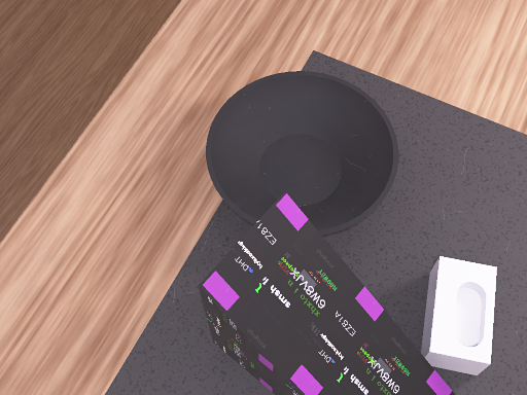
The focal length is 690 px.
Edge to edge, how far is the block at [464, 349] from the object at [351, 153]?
around 0.056 m
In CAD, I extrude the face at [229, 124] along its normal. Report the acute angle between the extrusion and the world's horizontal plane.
around 45°
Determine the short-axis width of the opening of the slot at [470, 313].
around 0.020 m
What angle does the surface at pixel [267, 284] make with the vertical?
around 54°
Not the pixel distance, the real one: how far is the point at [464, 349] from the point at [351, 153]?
around 0.176 m
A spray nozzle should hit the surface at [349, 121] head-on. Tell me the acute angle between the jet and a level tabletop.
around 51°
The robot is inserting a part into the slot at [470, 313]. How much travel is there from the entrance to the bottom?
around 0.012 m
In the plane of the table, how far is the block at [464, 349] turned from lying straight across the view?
around 78°
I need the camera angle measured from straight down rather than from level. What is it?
around 27°
